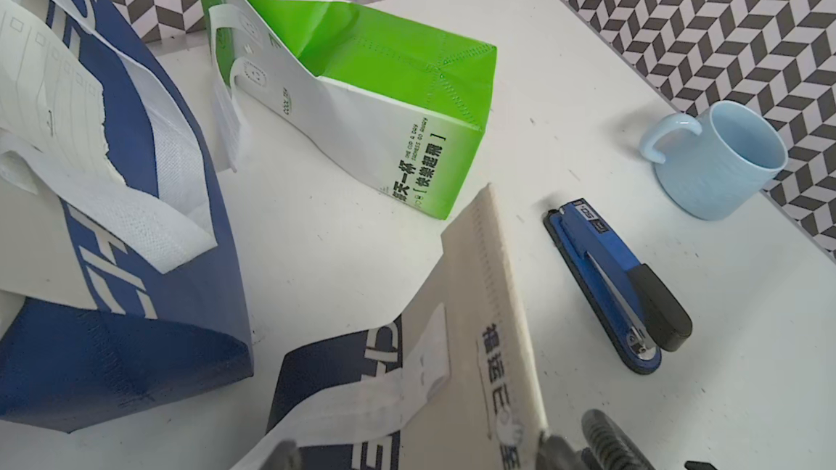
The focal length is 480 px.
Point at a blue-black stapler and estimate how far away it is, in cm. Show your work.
Position in the image: (646, 323)
Edge pixels: (587, 299), (643, 264)
Apparent size = sqrt((643 - 587)^2 + (299 - 264)^2) = 66 px
Actual size ≈ 5.7 cm
Depth = focal length * actual size / apparent size = 480 * 5.7 / 66 = 41.5 cm
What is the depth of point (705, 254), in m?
0.532
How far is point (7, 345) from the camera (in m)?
0.198
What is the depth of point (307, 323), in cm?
37.9
